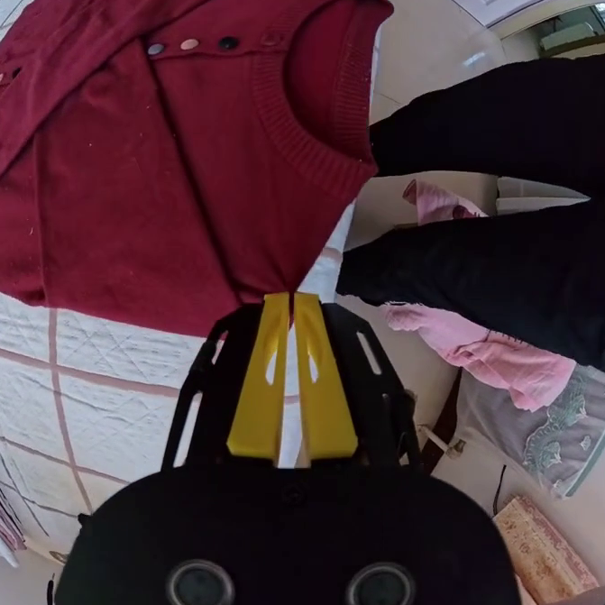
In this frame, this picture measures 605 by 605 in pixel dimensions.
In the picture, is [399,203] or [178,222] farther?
[399,203]

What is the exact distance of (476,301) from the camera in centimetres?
31.0

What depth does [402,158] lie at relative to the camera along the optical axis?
0.413 m

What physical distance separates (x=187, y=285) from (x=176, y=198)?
0.074 meters

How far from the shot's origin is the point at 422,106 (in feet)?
1.045

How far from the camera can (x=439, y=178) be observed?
878mm

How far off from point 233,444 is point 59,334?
26.4cm

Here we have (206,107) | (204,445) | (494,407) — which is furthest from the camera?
(494,407)

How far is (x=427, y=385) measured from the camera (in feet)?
3.730

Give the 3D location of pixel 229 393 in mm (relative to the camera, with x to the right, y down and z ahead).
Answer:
(-23, 29, 74)

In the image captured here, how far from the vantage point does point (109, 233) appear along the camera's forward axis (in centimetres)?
17.3

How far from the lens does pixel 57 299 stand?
162mm

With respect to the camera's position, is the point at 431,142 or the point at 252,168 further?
the point at 431,142

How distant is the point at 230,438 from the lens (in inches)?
2.47

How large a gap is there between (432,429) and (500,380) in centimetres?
89.8

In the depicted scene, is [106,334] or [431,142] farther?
[431,142]

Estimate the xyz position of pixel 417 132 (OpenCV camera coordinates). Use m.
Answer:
(0.200, -0.285, 0.346)

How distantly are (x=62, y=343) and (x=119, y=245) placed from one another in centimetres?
13.2

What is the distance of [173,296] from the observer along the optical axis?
0.199 meters

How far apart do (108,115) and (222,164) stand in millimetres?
126

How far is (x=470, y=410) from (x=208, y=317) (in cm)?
121.5

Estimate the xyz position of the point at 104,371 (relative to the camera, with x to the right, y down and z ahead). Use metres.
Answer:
(-0.204, 0.073, 0.205)

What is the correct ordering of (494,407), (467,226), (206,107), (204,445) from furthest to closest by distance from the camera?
(494,407) > (467,226) > (206,107) > (204,445)
